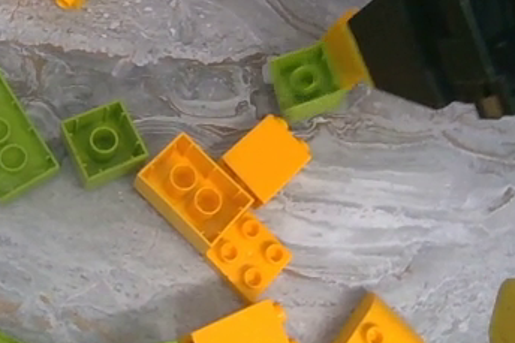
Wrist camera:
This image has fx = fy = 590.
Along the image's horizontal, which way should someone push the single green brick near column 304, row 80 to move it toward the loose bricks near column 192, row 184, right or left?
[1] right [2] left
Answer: 2
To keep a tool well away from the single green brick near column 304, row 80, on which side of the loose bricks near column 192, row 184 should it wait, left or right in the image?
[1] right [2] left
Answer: 2
